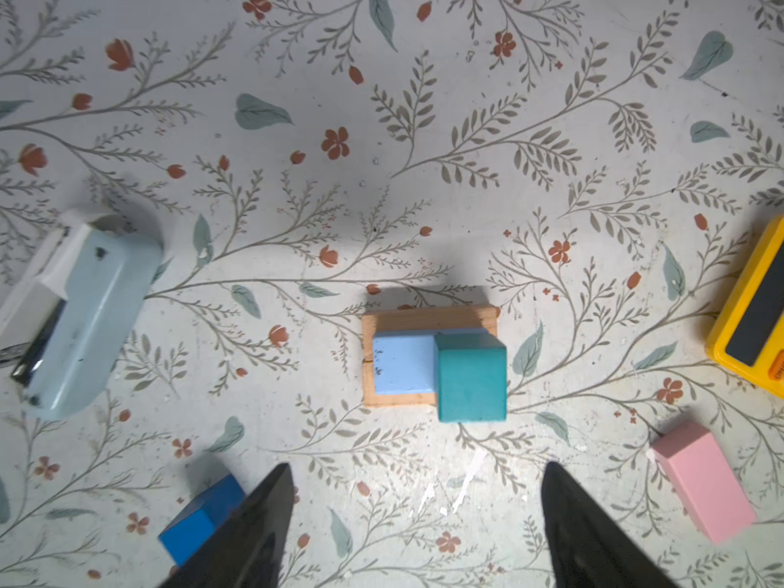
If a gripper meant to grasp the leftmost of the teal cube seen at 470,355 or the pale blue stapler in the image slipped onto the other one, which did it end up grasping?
the teal cube
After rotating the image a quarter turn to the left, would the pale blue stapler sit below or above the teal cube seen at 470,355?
below
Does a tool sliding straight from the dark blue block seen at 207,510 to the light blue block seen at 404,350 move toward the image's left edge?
no
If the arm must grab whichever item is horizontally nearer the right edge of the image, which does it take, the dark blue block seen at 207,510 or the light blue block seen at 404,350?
the light blue block
